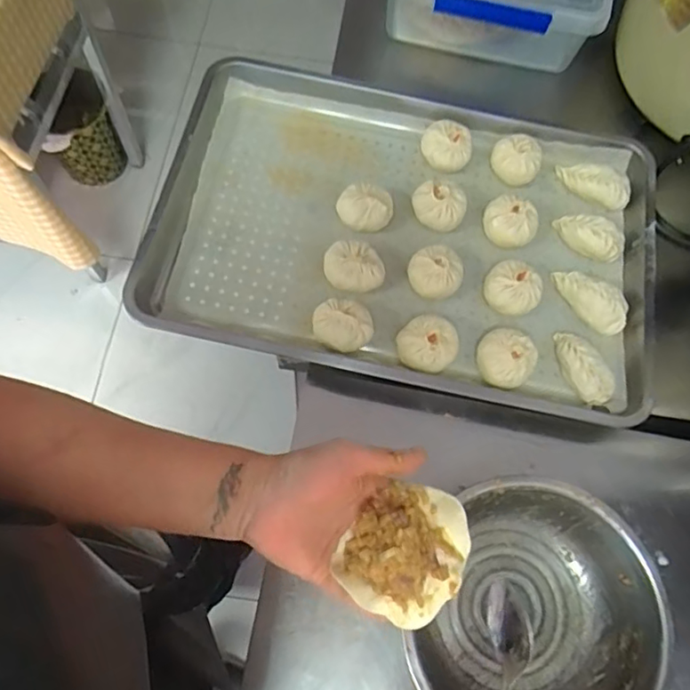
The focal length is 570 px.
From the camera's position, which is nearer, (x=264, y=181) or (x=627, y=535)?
(x=627, y=535)

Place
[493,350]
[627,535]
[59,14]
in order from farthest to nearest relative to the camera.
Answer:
[59,14]
[493,350]
[627,535]

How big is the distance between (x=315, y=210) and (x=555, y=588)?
1.679 ft

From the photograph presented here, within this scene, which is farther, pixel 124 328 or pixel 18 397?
pixel 124 328

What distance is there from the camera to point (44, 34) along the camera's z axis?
3.436 ft

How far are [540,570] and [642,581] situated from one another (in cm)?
9.6

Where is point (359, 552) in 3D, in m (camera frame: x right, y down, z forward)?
(0.010, 0.137, 0.377)

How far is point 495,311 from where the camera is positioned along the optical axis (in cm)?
67.9

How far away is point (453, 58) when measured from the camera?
84.5 cm

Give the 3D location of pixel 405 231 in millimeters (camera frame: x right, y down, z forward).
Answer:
(75, -142, 717)

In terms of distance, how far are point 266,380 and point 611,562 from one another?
1123 mm

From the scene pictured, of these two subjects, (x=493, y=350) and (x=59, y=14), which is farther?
(x=59, y=14)

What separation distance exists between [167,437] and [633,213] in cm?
64.2

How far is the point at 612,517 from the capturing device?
53.4 centimetres

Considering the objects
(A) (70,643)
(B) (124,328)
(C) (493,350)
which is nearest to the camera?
(A) (70,643)

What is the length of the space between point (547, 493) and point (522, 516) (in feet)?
0.21

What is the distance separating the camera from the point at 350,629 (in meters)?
0.56

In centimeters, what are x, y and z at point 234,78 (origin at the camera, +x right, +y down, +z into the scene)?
(-14.7, -35.4, 76.2)

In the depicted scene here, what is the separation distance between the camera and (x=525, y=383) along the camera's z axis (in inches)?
25.70

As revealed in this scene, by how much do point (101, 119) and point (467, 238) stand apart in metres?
1.15

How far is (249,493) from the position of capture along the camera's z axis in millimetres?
389

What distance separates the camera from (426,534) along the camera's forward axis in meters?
0.40

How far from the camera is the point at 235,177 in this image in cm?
74.0
